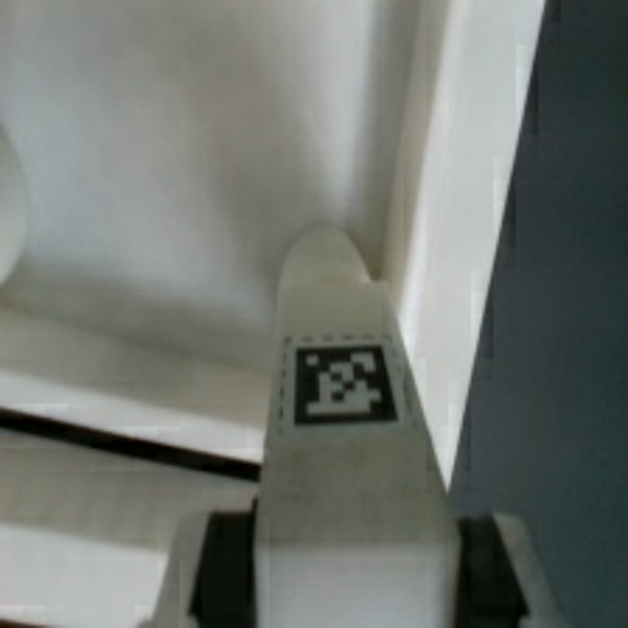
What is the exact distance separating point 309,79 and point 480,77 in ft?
0.180

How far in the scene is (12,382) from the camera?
14.2 centimetres

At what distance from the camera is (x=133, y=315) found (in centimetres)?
16.2

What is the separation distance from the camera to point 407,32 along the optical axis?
0.150m

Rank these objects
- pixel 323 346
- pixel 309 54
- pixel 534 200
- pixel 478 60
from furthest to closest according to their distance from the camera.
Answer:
pixel 534 200 → pixel 309 54 → pixel 478 60 → pixel 323 346

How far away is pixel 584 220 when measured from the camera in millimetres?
173

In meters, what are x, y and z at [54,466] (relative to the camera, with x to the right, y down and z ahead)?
(-0.097, 0.033, 0.163)

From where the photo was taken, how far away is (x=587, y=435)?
0.193 m

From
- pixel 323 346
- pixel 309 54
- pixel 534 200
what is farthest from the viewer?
pixel 534 200

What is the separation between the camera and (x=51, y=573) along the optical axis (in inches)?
6.09

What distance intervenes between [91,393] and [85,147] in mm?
46

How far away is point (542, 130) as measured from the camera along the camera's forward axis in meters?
0.164

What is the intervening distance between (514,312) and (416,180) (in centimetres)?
6.9

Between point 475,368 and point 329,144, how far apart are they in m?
0.079

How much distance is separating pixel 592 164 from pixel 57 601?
217 mm

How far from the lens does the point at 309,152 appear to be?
155 mm

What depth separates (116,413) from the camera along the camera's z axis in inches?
5.72

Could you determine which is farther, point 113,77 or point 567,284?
point 567,284

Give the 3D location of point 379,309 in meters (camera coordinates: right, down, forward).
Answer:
(0.014, 0.000, 0.103)

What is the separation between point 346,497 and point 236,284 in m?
0.102

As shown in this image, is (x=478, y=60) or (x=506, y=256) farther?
(x=506, y=256)

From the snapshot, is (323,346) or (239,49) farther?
(239,49)

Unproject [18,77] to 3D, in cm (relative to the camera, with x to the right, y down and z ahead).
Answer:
(-9.6, -4.2, 14.2)
